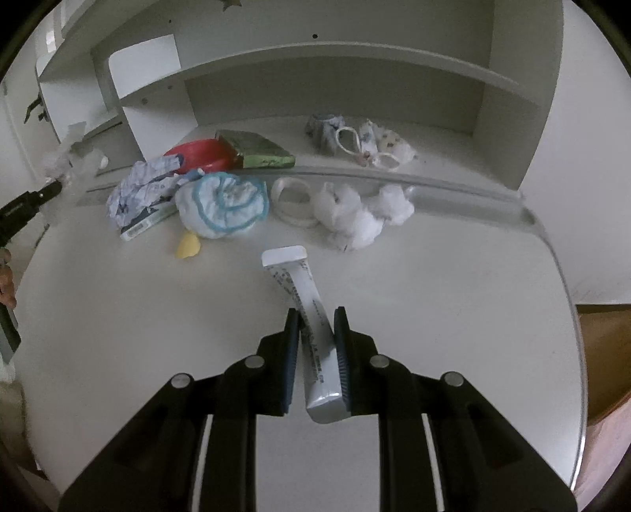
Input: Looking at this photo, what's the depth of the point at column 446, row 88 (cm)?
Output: 27 cm
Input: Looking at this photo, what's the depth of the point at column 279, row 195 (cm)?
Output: 23 cm
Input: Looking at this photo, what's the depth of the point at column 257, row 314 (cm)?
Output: 16 cm
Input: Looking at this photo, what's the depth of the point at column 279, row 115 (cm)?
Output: 37 cm
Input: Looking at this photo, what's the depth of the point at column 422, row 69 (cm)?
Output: 26 cm
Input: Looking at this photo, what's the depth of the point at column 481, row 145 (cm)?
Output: 28 cm
